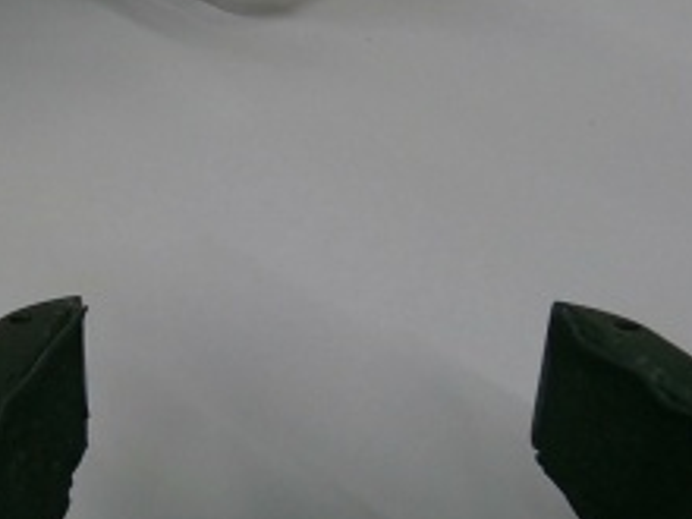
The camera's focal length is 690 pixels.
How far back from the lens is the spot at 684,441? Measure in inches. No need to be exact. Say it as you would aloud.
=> Three inches
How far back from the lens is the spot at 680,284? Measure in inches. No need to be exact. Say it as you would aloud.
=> Seven inches
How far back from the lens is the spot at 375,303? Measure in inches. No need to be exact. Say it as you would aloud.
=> Seven inches
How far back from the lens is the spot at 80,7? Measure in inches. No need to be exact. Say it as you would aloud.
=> Ten inches
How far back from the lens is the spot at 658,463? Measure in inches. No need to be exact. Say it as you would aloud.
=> Three inches
